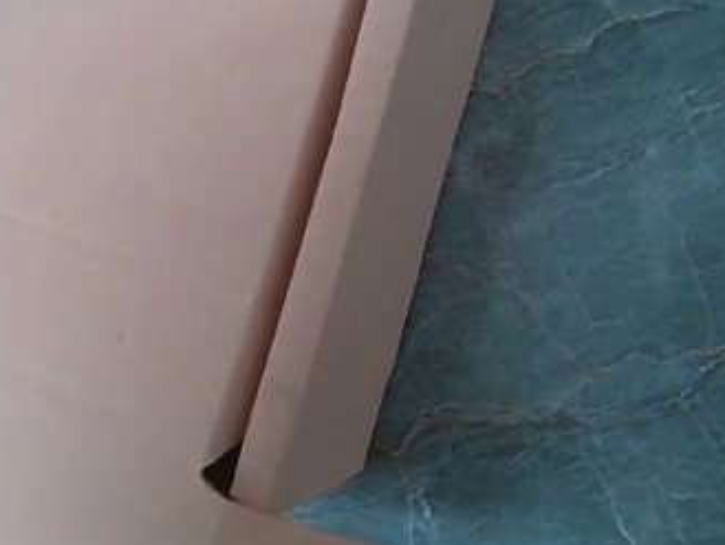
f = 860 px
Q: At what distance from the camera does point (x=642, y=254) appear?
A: 13.6 centimeters
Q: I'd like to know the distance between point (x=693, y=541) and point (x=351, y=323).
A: 6.2 centimeters
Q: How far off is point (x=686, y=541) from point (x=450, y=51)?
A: 8.0 centimeters
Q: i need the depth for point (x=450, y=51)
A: 12.8 centimeters
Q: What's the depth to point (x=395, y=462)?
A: 14.9 centimeters
